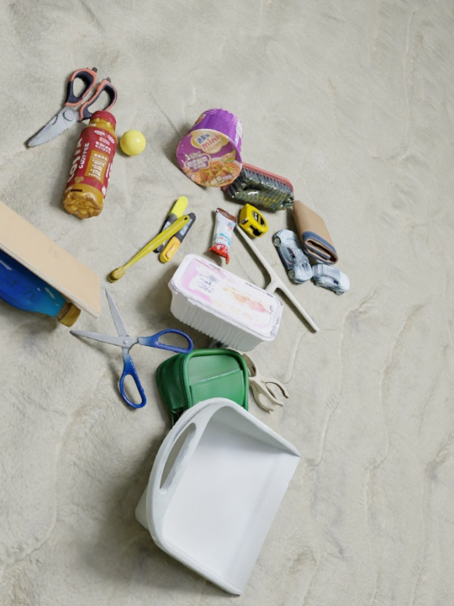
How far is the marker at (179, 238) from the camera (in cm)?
123.5
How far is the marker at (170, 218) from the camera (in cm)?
123.3
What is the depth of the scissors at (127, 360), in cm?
106.4
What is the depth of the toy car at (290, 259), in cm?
139.0
